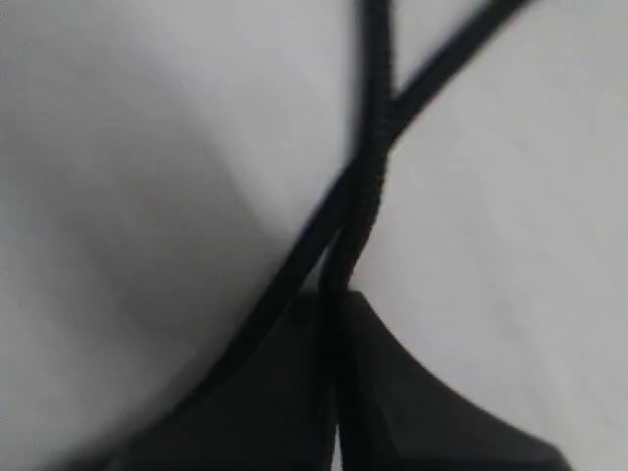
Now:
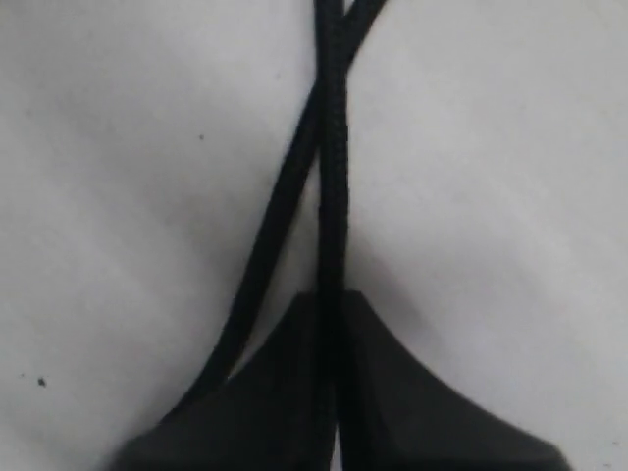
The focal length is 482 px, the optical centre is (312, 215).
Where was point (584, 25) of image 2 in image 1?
[589, 191]
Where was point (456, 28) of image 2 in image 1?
[492, 178]
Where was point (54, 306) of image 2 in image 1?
[62, 393]
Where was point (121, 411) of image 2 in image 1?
out of view
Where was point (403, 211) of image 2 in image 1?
[419, 329]
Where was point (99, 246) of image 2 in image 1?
[124, 337]
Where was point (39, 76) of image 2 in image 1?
[95, 160]
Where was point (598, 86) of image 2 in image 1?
[589, 242]
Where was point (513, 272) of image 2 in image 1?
[497, 389]
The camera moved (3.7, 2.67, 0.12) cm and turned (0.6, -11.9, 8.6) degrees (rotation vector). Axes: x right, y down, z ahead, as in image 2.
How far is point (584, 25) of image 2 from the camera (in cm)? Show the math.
Same point in image 1: (589, 191)
Lens distortion: small
Corrected for the turn = (589, 191) rotated by (-0.6, 11.9, -8.6) degrees = (734, 137)
Disparity in x = 734 − 584 = 150 px
Pixels from centre = 734 − 312 = 422 px
Depth = (focal length × move right − pixels from centre × move ahead) ÷ disparity = (482 × 3.7 − 422 × 0.12) ÷ 150 = (1783.4 − 50.64) ÷ 150 = 1732.76 ÷ 150 = 11.6 cm
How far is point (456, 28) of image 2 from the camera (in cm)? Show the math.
Same point in image 1: (492, 178)
Lens distortion: small
Corrected for the turn = (492, 178) rotated by (-0.6, 11.9, -8.6) degrees = (609, 142)
Disparity in x = 609 − 456 = 153 px
Pixels from centre = 609 − 312 = 297 px
Depth = (focal length × move right − pixels from centre × move ahead) ÷ disparity = (482 × 3.7 − 297 × 0.12) ÷ 153 = (1783.4 − 35.64) ÷ 153 = 1747.76 ÷ 153 = 11.4 cm
